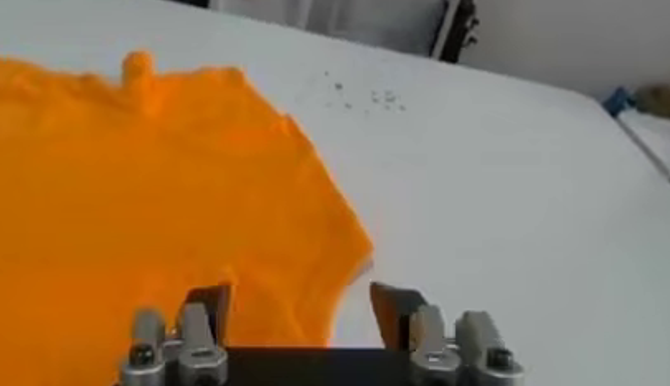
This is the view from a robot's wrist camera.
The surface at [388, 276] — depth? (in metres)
approx. 0.359 m
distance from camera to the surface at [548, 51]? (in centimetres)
approx. 200.7 cm
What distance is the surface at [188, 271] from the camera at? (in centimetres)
approx. 31.7 cm
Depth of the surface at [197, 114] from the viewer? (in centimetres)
approx. 46.2 cm
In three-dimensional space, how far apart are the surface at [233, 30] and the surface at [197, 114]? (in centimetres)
approx. 25.6 cm
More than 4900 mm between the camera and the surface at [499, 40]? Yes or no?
no
